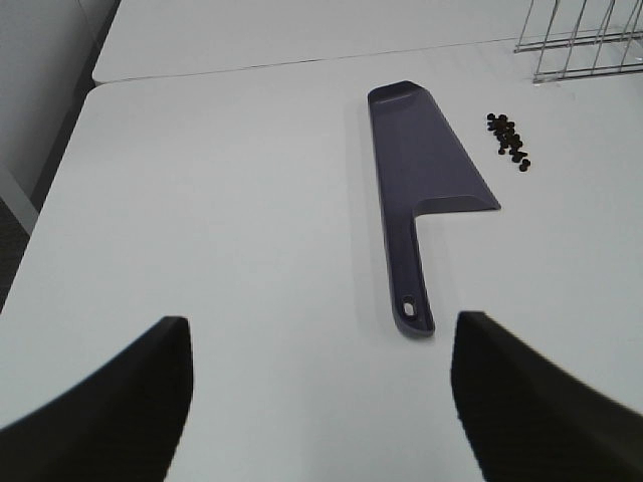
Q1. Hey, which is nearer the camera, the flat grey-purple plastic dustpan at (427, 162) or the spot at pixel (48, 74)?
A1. flat grey-purple plastic dustpan at (427, 162)

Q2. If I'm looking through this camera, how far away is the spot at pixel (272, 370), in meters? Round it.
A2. 0.37

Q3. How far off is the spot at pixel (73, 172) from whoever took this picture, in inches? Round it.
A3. 21

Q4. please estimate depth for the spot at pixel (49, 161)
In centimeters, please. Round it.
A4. 62

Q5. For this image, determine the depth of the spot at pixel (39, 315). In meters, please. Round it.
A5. 0.42

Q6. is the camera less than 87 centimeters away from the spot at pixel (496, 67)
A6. yes

